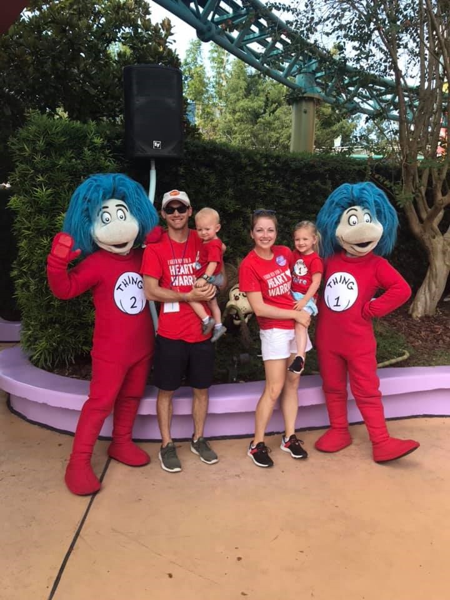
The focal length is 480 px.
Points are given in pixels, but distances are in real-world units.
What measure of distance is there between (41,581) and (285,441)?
5.22 ft

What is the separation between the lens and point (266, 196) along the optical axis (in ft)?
16.0

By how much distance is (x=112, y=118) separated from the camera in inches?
229

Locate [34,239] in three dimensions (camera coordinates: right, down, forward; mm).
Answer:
(-1404, -443, 3553)

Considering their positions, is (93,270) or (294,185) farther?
(294,185)

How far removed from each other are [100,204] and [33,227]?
104 cm

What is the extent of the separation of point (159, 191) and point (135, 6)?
3378 mm

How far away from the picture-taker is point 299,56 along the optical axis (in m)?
4.72

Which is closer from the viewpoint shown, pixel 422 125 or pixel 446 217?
pixel 422 125

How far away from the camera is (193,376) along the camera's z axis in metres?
2.91

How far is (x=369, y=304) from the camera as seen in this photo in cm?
291

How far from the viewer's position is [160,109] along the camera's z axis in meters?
3.54

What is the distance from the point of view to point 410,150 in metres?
4.62

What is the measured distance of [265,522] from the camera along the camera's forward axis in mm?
2428

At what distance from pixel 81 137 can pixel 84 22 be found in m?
2.64

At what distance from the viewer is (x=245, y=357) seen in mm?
3795

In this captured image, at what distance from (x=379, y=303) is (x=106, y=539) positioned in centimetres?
194

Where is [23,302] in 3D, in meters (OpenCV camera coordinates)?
(-1.55, 0.02, 3.71)

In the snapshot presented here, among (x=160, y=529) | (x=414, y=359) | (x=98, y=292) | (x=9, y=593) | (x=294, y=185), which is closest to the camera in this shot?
(x=9, y=593)

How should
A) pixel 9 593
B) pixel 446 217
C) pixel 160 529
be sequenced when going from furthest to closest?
pixel 446 217 → pixel 160 529 → pixel 9 593

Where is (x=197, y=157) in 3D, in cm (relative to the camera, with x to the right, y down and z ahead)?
(-25, -130, 441)

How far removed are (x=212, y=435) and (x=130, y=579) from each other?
1.30m
